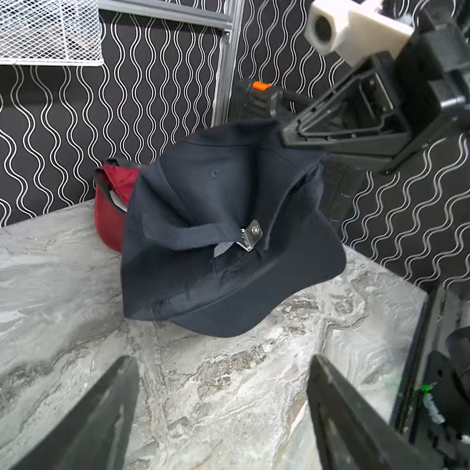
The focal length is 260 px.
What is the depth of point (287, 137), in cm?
19.8
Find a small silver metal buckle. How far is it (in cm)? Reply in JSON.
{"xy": [251, 234], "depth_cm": 22.1}
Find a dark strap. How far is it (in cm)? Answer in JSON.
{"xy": [178, 239], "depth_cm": 22.0}
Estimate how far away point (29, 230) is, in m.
0.54
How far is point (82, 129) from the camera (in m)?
0.59
